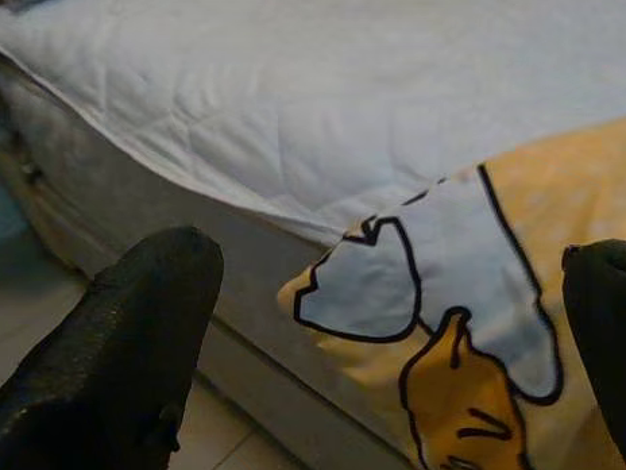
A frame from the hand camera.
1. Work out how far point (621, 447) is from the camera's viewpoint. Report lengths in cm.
About 7.9 cm.
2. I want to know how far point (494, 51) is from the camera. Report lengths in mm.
Maybe 551 mm.
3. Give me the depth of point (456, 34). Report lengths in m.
I'd say 0.596 m.
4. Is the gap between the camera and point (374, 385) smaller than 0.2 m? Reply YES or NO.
NO
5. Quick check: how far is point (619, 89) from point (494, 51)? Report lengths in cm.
Estimated: 13.7 cm.
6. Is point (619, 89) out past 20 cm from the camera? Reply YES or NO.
YES
